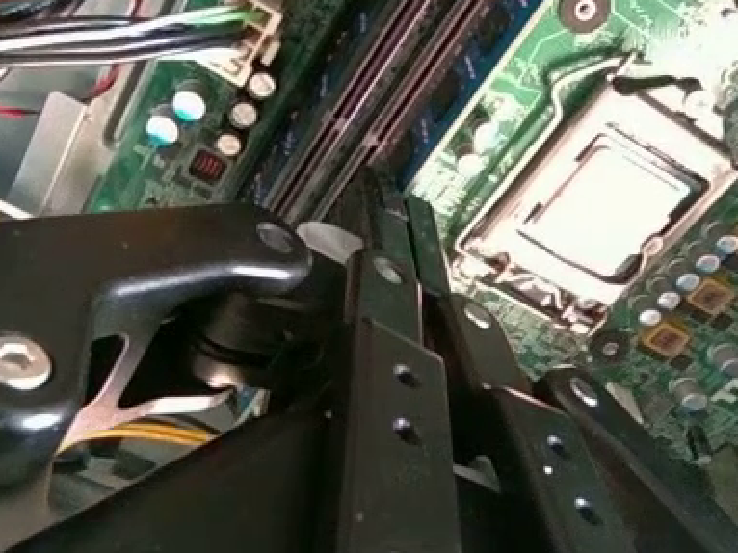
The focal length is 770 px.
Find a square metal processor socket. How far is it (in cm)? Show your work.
Position in the image: (613, 187)
Opposite edges: (509, 294), (679, 117)
Apparent size = √((679 − 509)² + (294 − 117)²) = 245 px
True size ≈ 6.4 cm
Distance from the camera = focal length × true size ÷ apparent size = 770 × 6.4 ÷ 245 = 20.1 cm
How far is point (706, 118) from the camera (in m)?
0.188
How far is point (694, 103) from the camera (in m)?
0.185
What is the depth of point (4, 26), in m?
0.129
